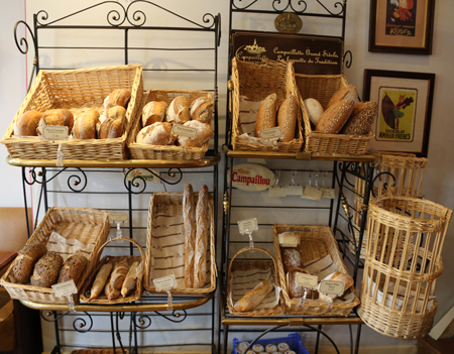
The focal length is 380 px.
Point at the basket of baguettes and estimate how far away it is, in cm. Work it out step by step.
Location: (182, 241)
Endpoints: (183, 293), (185, 187)
Span in the image = sqrt((185 - 183)^2 + (293 - 187)^2) = 106 px
Physical span ≈ 55.9 cm
Depth = focal length * physical span / span in the image = 380 * 55.9 / 106 = 200.4 cm
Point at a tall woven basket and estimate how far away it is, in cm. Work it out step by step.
Location: (403, 265)
Endpoints: (393, 337), (411, 198)
Span in the image = sqrt((411 - 393)^2 + (337 - 198)^2) = 140 px
Physical span ≈ 66.2 cm
Depth = focal length * physical span / span in the image = 380 * 66.2 / 140 = 179.7 cm
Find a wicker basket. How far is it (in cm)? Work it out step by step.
Location: (162, 221)
Endpoints: (162, 193), (191, 295)
Span in the image = sqrt((191 - 162)^2 + (295 - 193)^2) = 106 px
Physical span ≈ 59.1 cm
Depth = focal length * physical span / span in the image = 380 * 59.1 / 106 = 211.9 cm
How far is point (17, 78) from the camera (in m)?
2.214
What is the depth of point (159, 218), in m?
2.117
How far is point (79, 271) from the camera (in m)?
1.790
